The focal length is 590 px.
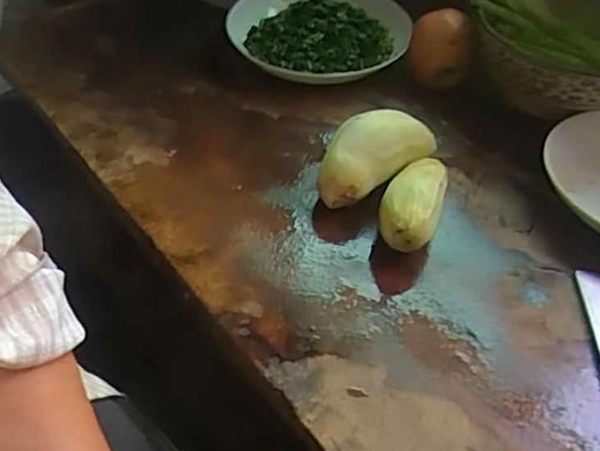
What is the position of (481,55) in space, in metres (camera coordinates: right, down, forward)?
(0.176, -0.166, 0.589)

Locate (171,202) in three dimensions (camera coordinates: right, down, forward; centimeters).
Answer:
(-11.2, -2.0, 50.6)

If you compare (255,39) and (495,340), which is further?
(255,39)

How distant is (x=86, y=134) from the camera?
0.560 m

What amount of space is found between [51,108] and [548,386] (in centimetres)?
50.5

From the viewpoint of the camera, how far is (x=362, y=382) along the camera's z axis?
40.0 cm

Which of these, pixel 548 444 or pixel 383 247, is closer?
pixel 548 444

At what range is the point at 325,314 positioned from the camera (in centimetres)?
43.6

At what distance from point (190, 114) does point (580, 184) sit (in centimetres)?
37.5

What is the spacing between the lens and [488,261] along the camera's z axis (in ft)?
1.590

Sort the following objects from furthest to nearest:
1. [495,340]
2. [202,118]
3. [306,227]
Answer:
[202,118] → [306,227] → [495,340]

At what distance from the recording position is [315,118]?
0.608 meters

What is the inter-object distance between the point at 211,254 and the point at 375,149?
0.158 meters

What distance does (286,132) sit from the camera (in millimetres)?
596

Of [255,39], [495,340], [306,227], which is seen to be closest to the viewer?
[495,340]

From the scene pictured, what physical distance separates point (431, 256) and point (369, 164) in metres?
0.089

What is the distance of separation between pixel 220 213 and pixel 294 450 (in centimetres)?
31.3

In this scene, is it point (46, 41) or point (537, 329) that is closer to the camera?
point (537, 329)

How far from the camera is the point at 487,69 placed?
0.587 meters

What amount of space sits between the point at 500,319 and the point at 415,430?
113 mm

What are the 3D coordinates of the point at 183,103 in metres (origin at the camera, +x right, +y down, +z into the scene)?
(-0.123, -0.129, 0.611)

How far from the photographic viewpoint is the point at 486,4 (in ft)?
1.986

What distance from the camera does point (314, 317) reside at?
43.2 centimetres
